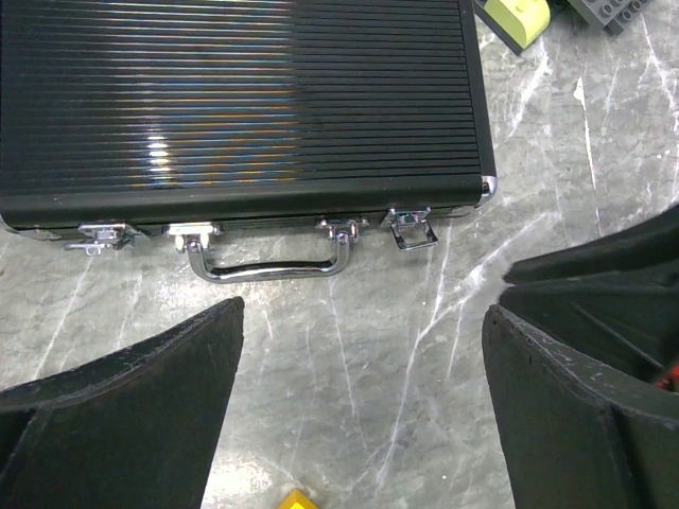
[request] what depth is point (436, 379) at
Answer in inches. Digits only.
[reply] 13.1
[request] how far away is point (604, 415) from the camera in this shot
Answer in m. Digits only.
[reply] 0.064
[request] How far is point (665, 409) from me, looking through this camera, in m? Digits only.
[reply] 0.063
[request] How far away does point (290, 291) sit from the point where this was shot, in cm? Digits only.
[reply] 33.0
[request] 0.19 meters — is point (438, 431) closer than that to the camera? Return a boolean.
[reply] False
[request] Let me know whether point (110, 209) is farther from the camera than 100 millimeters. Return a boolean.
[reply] True
